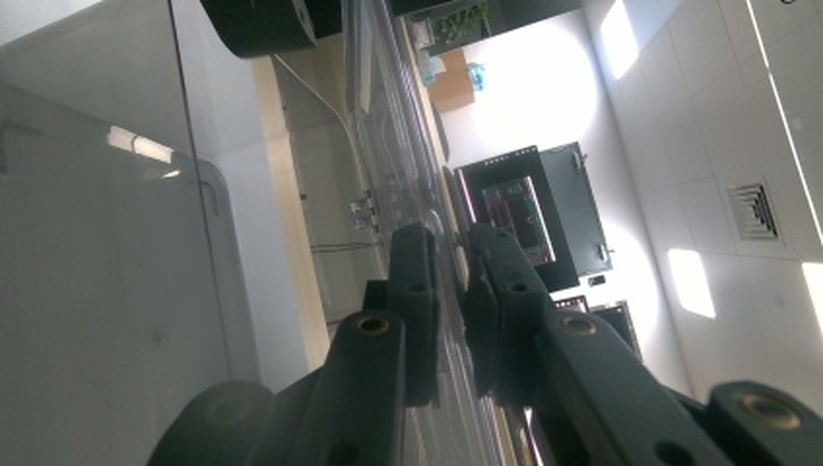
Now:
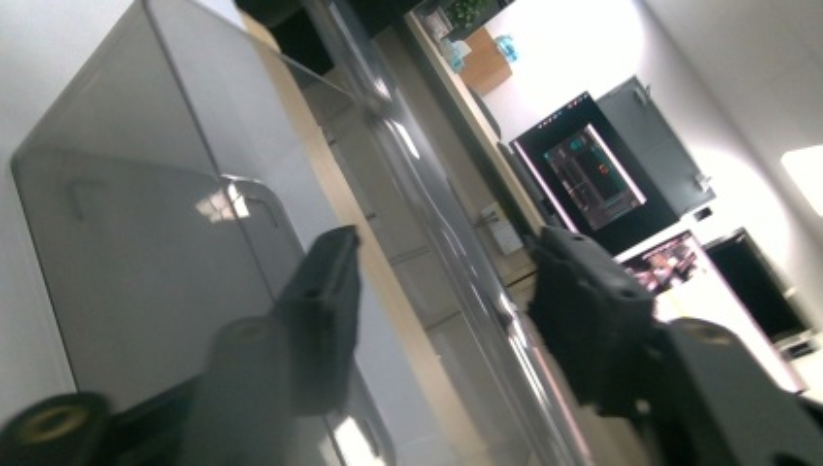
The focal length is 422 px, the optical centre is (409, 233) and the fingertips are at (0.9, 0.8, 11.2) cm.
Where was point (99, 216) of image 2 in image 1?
[25, 171]
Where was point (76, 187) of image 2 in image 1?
[7, 131]
